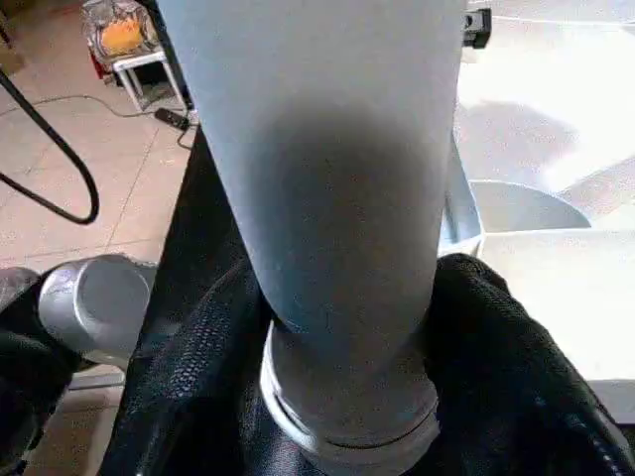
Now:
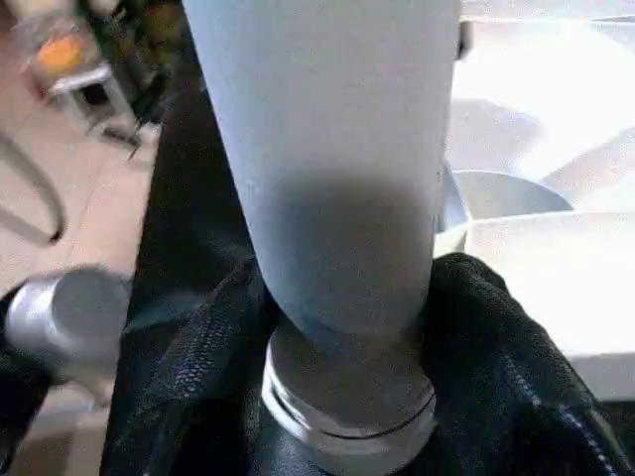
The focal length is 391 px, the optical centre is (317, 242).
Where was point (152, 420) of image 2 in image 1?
on the gripper
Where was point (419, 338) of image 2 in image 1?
on the gripper
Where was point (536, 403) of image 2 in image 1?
on the gripper
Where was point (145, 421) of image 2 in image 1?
on the gripper
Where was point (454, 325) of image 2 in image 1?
on the gripper
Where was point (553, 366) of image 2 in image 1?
on the gripper
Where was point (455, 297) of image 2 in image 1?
on the gripper
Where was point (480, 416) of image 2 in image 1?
on the gripper
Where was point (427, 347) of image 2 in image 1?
on the gripper
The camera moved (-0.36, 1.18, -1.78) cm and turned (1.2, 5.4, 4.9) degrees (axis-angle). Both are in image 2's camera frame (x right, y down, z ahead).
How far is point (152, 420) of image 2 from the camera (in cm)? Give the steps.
Same point in image 1: it moves with the camera, so can't triangulate
Depth by eye ≈ 6.3 cm
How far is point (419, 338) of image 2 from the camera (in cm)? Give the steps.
Same point in image 1: it moves with the camera, so can't triangulate
Depth by eye ≈ 9.4 cm
